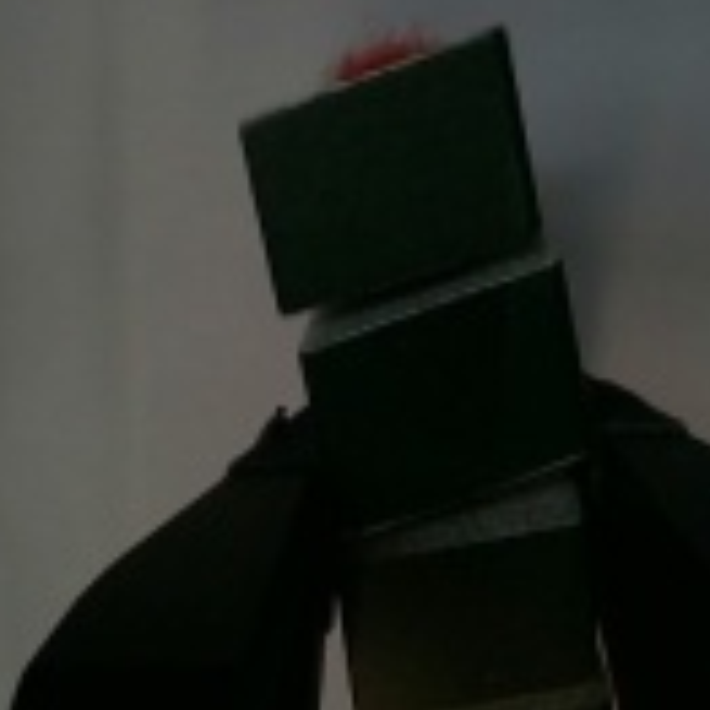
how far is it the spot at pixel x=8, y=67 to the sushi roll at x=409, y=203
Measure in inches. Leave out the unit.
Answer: 5.6
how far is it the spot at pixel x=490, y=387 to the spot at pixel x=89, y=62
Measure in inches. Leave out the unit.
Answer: 5.3
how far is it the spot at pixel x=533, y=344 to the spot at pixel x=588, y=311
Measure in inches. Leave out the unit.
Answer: 3.1
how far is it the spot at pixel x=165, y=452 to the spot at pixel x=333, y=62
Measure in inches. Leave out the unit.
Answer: 3.1
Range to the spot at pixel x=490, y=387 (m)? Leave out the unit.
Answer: 0.098
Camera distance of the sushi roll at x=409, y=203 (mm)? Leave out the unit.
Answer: 99
